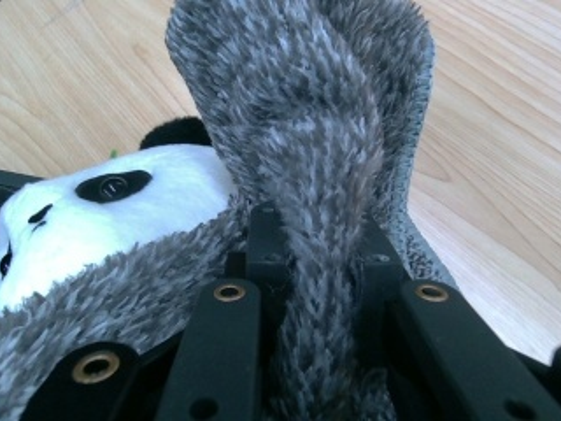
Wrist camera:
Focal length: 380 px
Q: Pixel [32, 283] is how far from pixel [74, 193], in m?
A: 0.035
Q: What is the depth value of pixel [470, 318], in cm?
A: 6.4
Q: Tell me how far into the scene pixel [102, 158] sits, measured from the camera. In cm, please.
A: 26.1
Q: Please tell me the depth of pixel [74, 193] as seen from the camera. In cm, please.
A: 13.7
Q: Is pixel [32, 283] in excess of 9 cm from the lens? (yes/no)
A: yes
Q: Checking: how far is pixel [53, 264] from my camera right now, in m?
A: 0.116
